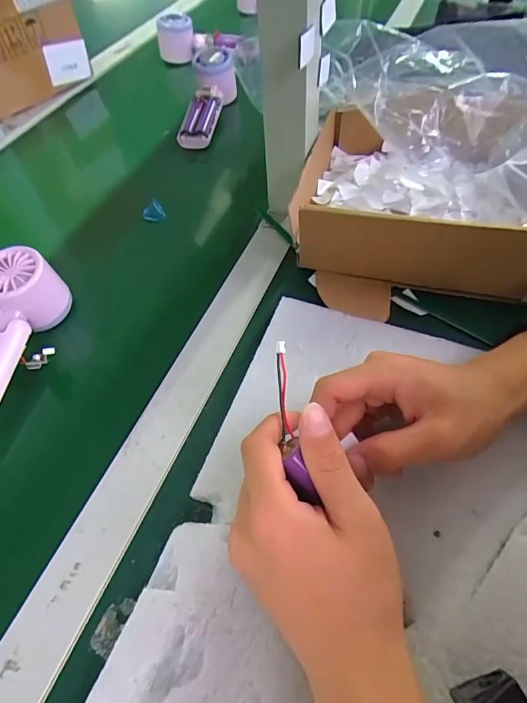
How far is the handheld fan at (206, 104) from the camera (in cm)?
57.9
